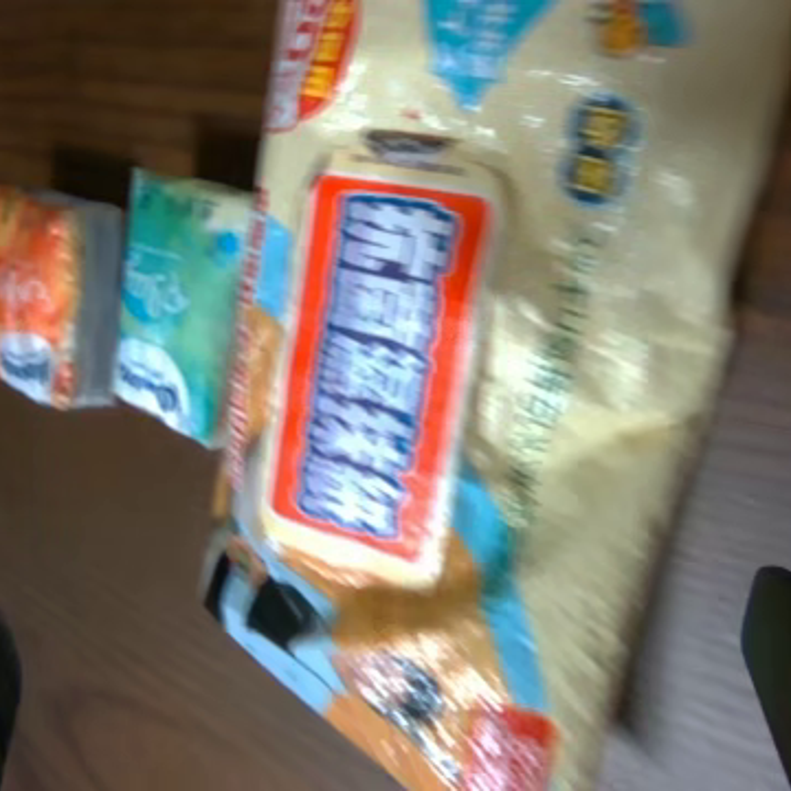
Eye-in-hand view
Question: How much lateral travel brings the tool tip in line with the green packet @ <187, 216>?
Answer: Left: 4.9cm

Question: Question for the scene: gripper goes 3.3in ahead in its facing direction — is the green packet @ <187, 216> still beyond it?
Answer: Yes

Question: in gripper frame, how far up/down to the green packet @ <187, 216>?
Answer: Up: 3.3cm

